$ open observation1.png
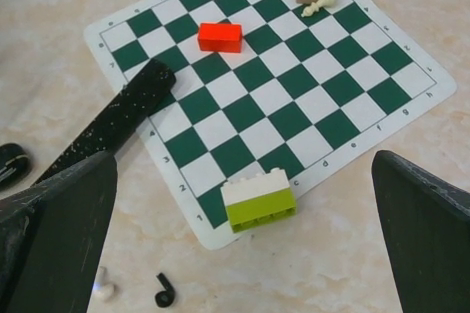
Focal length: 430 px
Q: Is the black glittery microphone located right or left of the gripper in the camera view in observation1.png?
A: Left
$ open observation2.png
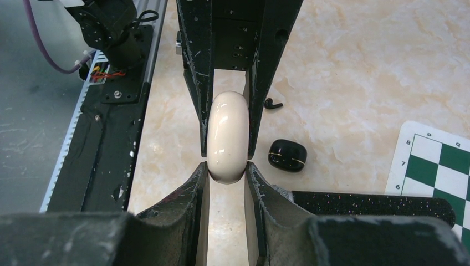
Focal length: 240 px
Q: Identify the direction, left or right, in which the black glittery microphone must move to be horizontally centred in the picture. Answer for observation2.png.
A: Left
